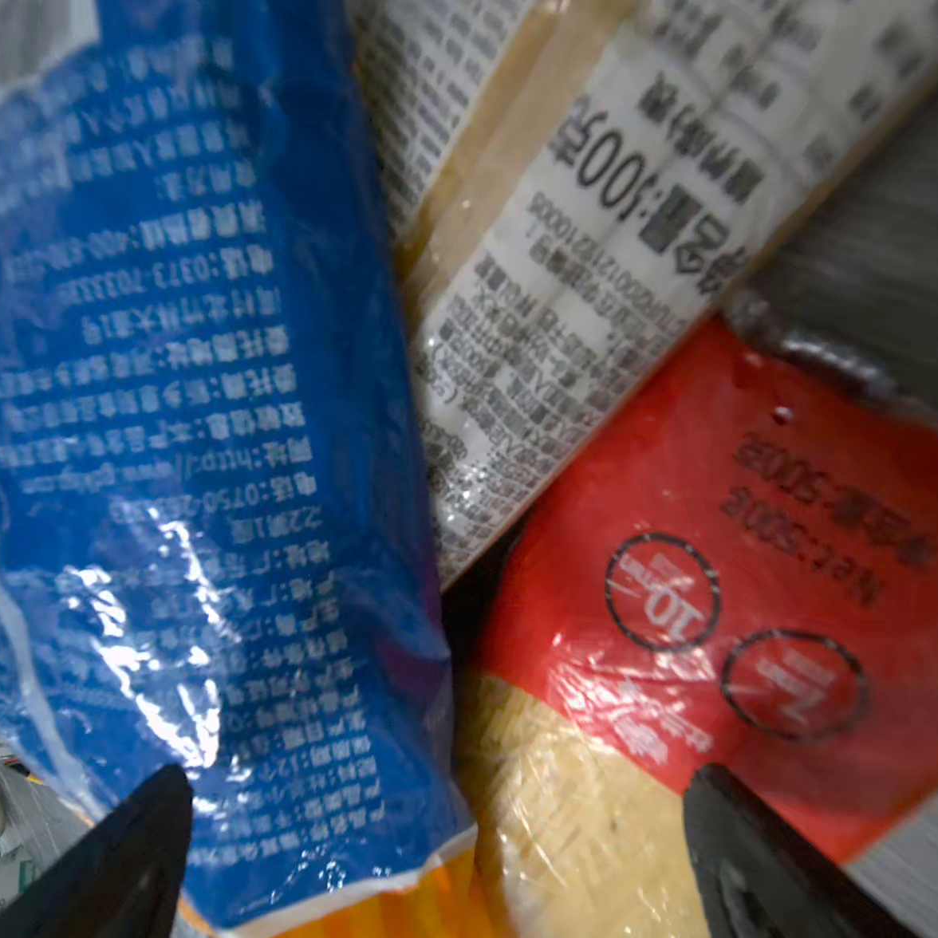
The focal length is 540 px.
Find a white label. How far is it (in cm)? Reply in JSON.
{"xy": [729, 101], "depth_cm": 7.1}
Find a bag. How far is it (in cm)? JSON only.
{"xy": [798, 600], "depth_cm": 8.7}
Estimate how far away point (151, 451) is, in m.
0.090
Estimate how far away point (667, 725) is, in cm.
10.2
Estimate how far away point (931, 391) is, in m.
0.092
